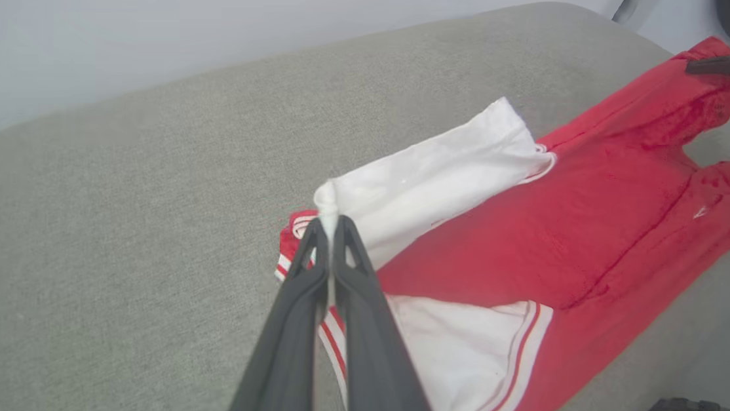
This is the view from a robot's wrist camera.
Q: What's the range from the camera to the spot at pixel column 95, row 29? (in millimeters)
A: 439 mm.
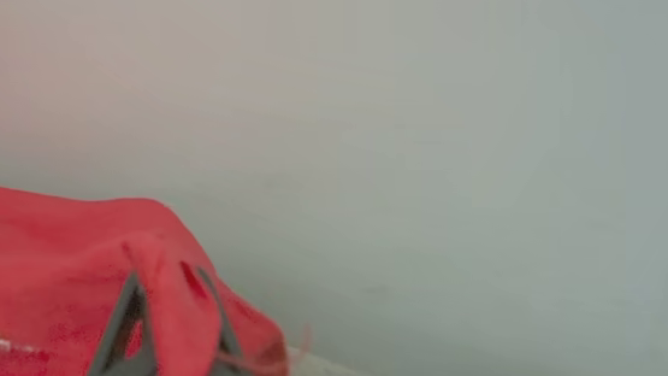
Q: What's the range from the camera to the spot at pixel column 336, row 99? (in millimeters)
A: 332 mm.
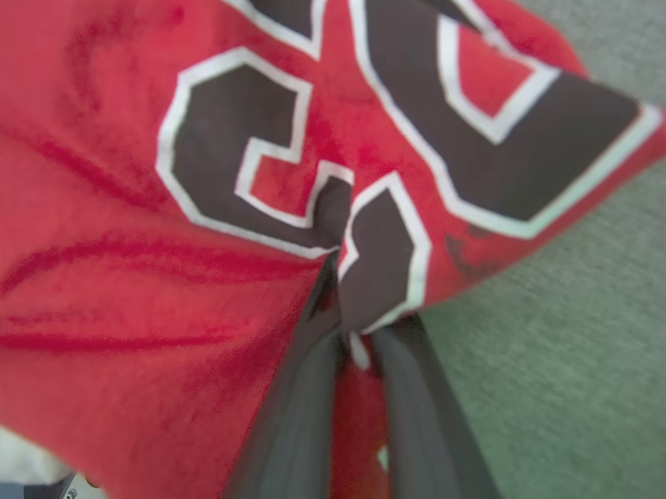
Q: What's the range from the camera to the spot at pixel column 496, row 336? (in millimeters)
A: 89 mm.
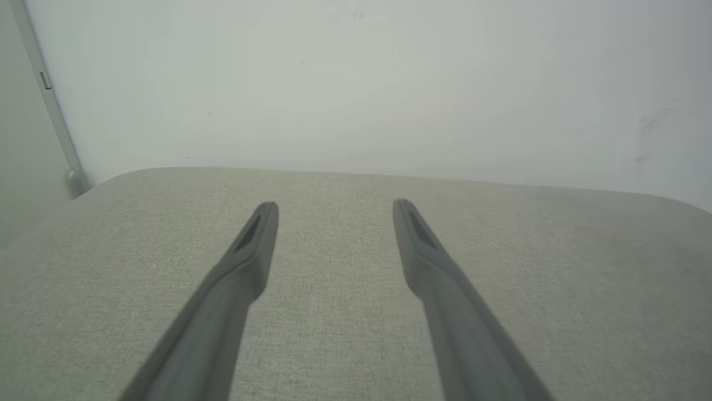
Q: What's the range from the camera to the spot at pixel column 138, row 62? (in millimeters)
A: 574 mm.
